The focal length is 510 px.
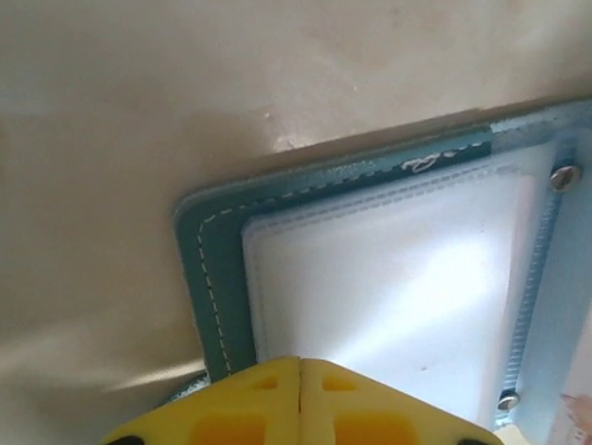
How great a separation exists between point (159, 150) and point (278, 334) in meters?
0.040

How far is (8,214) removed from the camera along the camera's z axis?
2.80 inches

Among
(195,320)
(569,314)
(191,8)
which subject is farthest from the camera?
(569,314)

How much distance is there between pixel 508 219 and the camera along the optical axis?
0.100 metres

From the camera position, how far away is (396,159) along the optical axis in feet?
0.282

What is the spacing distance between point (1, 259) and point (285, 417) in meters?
0.047

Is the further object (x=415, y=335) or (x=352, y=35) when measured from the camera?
(x=415, y=335)

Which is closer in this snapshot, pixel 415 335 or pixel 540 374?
pixel 415 335

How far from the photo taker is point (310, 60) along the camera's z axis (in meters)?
0.075

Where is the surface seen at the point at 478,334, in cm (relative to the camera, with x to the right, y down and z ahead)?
(4.1, 2.5, 11.5)

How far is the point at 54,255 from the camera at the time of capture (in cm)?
7.7

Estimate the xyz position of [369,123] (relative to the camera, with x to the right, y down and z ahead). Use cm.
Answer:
(1.2, -1.7, 8.4)

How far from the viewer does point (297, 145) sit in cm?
8.2

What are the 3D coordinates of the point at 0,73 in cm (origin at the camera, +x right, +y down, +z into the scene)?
(-3.6, -1.8, 6.1)

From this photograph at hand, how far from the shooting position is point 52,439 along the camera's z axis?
9.7 cm

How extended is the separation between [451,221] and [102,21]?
0.220ft

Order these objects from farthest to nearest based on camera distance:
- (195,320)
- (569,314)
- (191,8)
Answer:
(569,314) > (195,320) > (191,8)

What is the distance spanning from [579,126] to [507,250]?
28 mm

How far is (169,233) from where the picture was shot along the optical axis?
82mm

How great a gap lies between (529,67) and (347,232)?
0.146 ft

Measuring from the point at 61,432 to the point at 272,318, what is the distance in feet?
0.151

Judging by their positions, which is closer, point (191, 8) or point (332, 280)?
point (191, 8)

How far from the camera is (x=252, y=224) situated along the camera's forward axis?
0.081 metres
